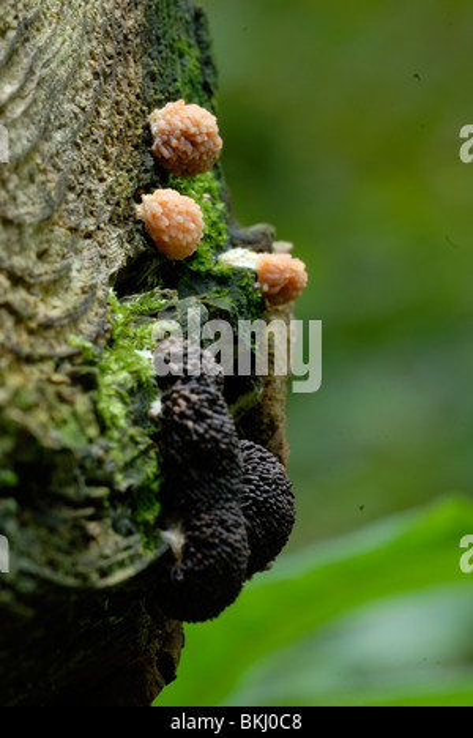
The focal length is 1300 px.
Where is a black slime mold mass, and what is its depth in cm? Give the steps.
Position in the image: (212, 491)
Edge pixels: (193, 346), (224, 607)
Apparent span = √((224 - 193)² + (607 - 346)²) = 263 px
Real span ≈ 1.8 cm
Distance = focal length × real span / apparent span = 1300 × 1.8 / 263 = 8.9 cm
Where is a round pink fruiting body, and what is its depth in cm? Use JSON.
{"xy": [185, 137], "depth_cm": 10.7}
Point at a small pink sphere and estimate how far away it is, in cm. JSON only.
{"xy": [172, 223], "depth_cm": 10.3}
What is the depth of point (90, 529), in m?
0.083
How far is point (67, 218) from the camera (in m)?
0.093
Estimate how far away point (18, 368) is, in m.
0.081
